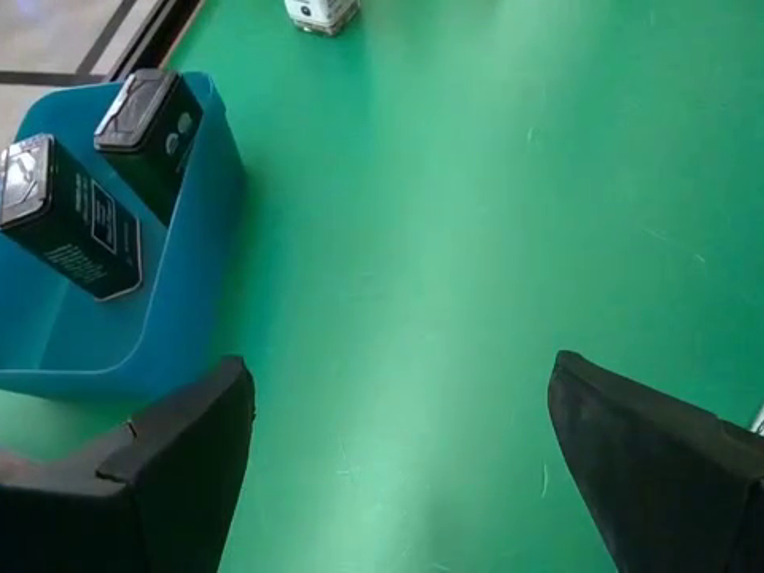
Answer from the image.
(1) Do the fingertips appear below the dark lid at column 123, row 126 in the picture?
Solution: Yes.
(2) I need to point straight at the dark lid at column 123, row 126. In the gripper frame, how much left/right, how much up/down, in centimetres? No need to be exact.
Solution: 13 centimetres left and 5 centimetres up.
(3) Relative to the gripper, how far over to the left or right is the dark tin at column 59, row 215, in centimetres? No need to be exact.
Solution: 16 centimetres left.
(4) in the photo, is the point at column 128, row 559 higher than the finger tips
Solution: No.
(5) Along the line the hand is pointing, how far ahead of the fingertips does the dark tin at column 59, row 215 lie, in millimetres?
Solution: Around 161 millimetres.
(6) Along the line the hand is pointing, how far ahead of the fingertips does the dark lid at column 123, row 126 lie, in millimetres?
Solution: Around 182 millimetres.
